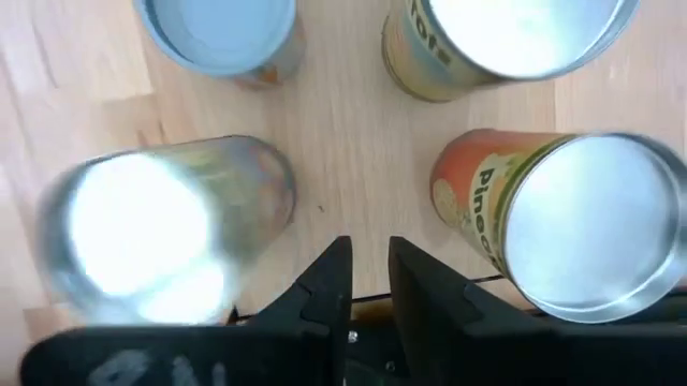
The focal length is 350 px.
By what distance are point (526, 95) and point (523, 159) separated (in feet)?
0.499

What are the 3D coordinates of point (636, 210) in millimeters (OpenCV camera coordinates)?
(104, 6, 122)

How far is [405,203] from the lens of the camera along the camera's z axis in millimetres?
220

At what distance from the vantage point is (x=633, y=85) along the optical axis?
252mm

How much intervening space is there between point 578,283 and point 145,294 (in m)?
0.145

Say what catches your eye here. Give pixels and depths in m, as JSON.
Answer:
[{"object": "orange can", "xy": [558, 232], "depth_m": 0.125}]

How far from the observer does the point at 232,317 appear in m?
0.234

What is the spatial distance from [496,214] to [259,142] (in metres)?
0.132

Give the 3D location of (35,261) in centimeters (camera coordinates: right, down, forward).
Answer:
(-23.3, 5.3, 26.5)

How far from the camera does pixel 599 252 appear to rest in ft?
0.410

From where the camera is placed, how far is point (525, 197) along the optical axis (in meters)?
0.123

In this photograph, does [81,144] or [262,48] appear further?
[81,144]

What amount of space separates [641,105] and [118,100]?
0.378 metres

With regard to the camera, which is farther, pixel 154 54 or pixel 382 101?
pixel 154 54

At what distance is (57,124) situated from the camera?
248 mm

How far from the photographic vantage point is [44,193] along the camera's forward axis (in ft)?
0.841

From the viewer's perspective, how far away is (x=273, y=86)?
200 mm

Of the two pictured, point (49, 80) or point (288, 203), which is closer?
point (288, 203)
